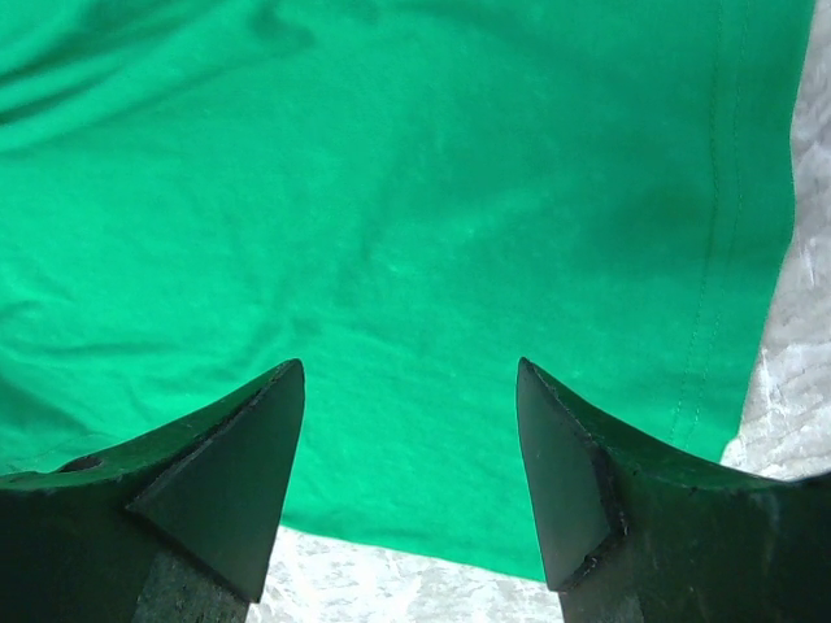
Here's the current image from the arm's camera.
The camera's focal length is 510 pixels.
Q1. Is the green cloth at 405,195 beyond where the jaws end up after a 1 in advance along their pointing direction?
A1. Yes

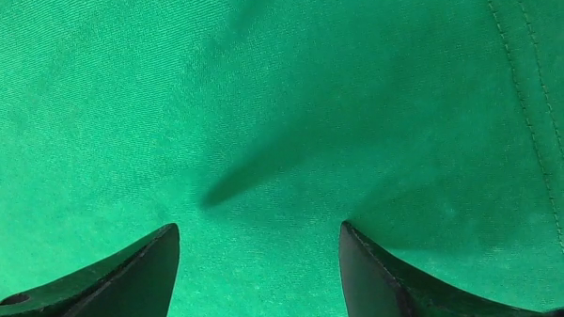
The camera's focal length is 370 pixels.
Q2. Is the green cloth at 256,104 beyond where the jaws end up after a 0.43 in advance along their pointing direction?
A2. Yes

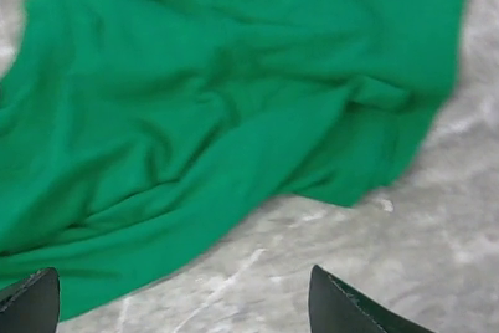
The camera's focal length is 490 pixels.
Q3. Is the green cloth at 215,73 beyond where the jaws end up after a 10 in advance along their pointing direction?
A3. No

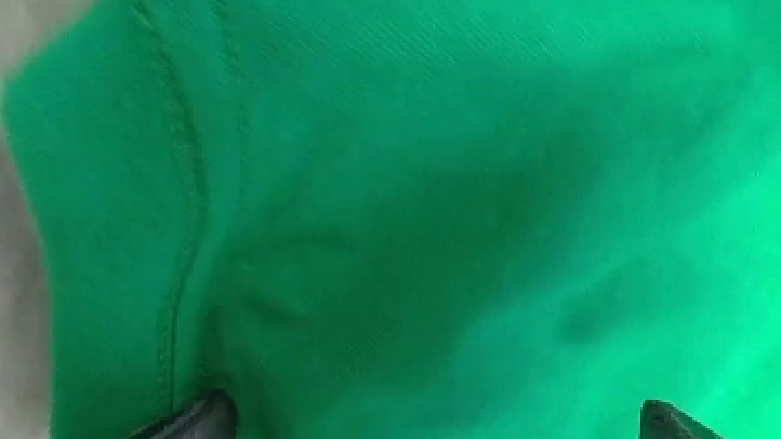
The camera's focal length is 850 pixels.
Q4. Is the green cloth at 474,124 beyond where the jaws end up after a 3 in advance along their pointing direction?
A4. No

